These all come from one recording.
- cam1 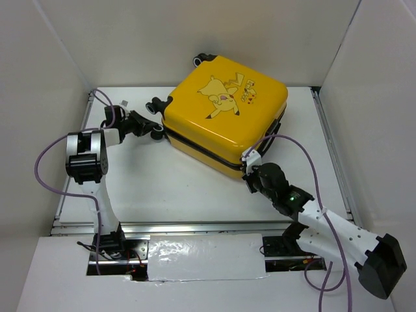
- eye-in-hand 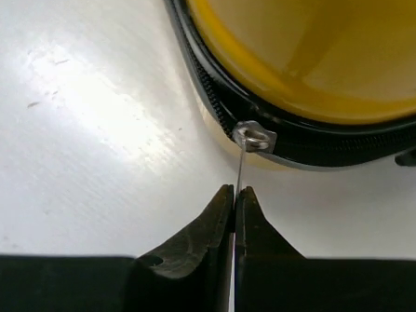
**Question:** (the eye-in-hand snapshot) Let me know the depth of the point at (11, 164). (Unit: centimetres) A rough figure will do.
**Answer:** 25

